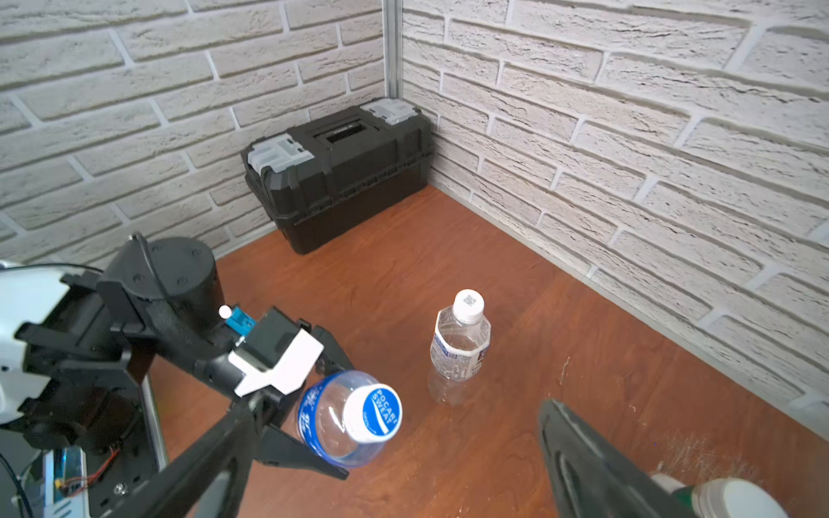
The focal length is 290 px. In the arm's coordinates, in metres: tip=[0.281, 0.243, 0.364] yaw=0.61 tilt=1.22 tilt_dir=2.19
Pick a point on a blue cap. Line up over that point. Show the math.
Blue cap: at (376, 412)
Going straight down, the gripper lands at: (400, 516)
Gap right in the picture ≈ -0.015 m
Gap up in the picture ≈ 0.024 m
Picture right, in the arm's axes = (cos(yaw), sin(yaw)) = (cos(0.61), sin(0.61)) = (0.820, 0.573)
Picture up, in the arm's axes = (-sin(yaw), cos(yaw)) = (-0.573, 0.820)
Move = gap right * picture right + gap up * picture up = -0.015 * (0.820, 0.573) + 0.024 * (-0.573, 0.820) = (-0.026, 0.011) m
New position = tip + move = (0.281, 0.243) + (-0.026, 0.011) = (0.255, 0.254) m
Distance to move = sqrt((-0.026)^2 + 0.011^2) = 0.028 m
Lined up before moving (within 0.02 m)? 0.028 >= 0.02, so no
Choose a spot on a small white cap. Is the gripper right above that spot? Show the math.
Small white cap: at (467, 304)
Going straight down, the gripper lands at: (400, 516)
Gap right in the picture ≈ 0.066 m
Gap up in the picture ≈ 0.141 m
Picture right, in the arm's axes = (cos(yaw), sin(yaw)) = (cos(0.61), sin(0.61)) = (0.820, 0.573)
Picture up, in the arm's axes = (-sin(yaw), cos(yaw)) = (-0.573, 0.820)
Move = gap right * picture right + gap up * picture up = 0.066 * (0.820, 0.573) + 0.141 * (-0.573, 0.820) = (-0.027, 0.153) m
New position = tip + move = (0.281, 0.243) + (-0.027, 0.153) = (0.254, 0.396) m
Distance to move = sqrt((-0.027)^2 + 0.153^2) = 0.155 m
Lined up (within 0.02 m)? 0.155 >= 0.02, so no
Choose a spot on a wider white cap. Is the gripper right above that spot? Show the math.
Wider white cap: at (735, 495)
Going straight down, the gripper lands at: (400, 516)
Gap right in the picture ≈ 0.247 m
Gap up in the picture ≈ 0.002 m
Picture right, in the arm's axes = (cos(yaw), sin(yaw)) = (cos(0.61), sin(0.61)) = (0.820, 0.573)
Picture up, in the arm's axes = (-sin(yaw), cos(yaw)) = (-0.573, 0.820)
Move = gap right * picture right + gap up * picture up = 0.247 * (0.820, 0.573) + 0.002 * (-0.573, 0.820) = (0.201, 0.143) m
New position = tip + move = (0.281, 0.243) + (0.201, 0.143) = (0.482, 0.386) m
Distance to move = sqrt(0.201^2 + 0.143^2) = 0.247 m
Lined up (within 0.02 m)? 0.247 >= 0.02, so no
